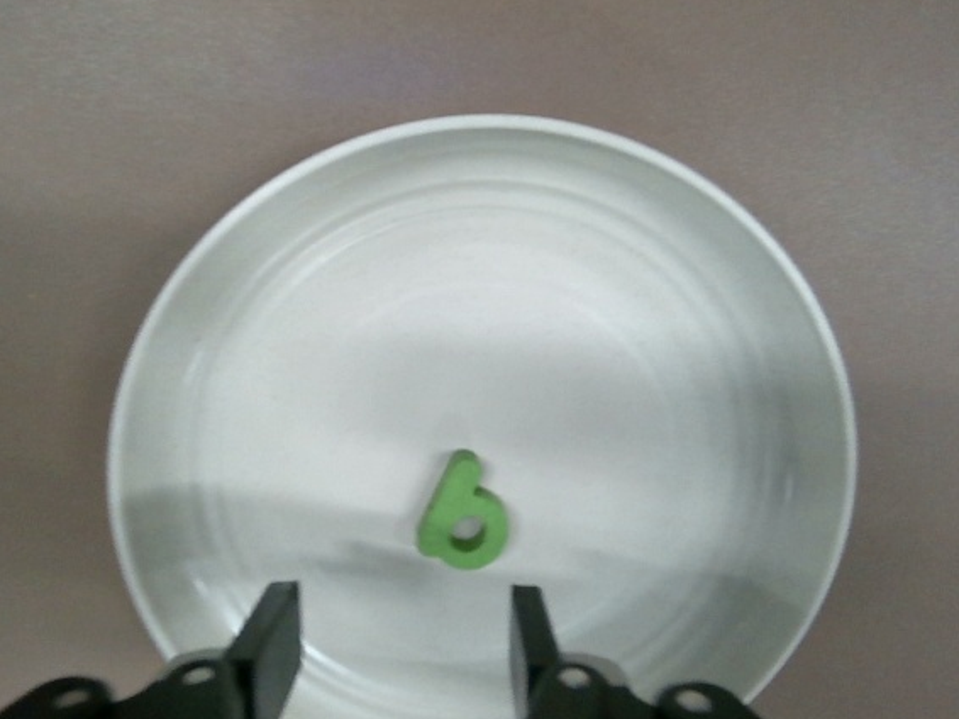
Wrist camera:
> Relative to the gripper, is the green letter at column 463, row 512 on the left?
no
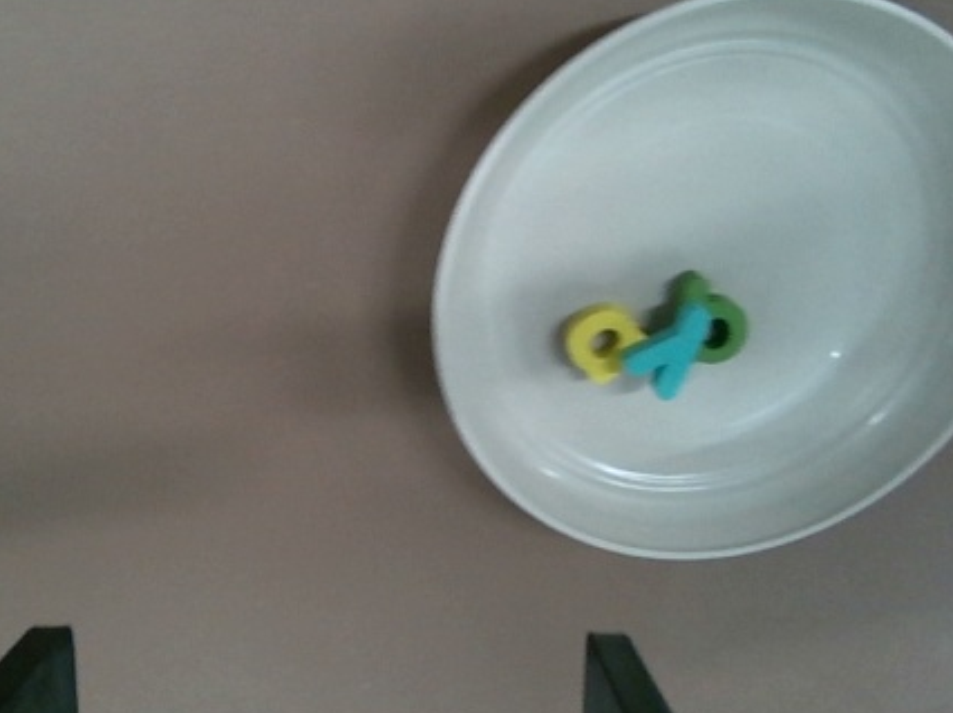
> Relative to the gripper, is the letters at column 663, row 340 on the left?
no
